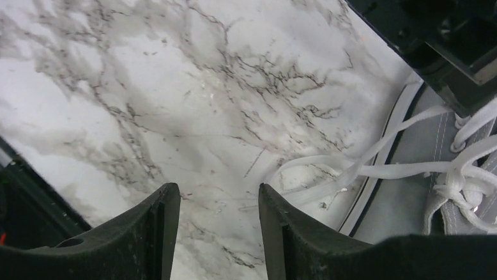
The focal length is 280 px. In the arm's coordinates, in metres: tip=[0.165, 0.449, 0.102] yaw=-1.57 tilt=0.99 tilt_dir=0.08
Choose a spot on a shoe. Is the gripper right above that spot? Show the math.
Shoe: pixel (446, 145)
Spot straight below the gripper: (234, 188)
Gap right in the picture ≈ 0.145 m
Gap up in the picture ≈ 0.027 m
Picture right, in the arm's axes = (cos(yaw), sin(yaw)) = (cos(-1.57), sin(-1.57)) = (0.001, -1.000)
Picture up, in the arm's axes = (-sin(yaw), cos(yaw)) = (1.000, 0.001)
Move = gap right · picture right + gap up · picture up = 0.145 · (0.001, -1.000) + 0.027 · (1.000, 0.001) = (0.027, -0.145) m
Goal = tip + move = (0.165, 0.449) + (0.027, -0.145) = (0.192, 0.304) m
Length of the move = √(0.027² + (-0.145)²) = 0.147 m
Lined up (within 0.02 m)? 0.147 ≥ 0.02, so no
